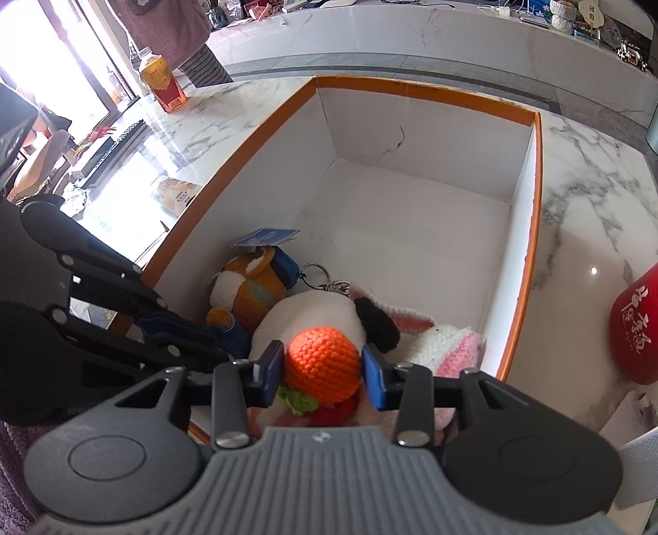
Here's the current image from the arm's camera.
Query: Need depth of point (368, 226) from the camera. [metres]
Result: 0.298 metres or so.
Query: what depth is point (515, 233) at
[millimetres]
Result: I'd say 199 millimetres.
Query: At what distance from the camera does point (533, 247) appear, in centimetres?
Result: It's roughly 12.6 centimetres from the lens.
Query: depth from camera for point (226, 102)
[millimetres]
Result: Around 532 millimetres.
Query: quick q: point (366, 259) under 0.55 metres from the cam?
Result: Yes
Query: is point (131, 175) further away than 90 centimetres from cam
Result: No
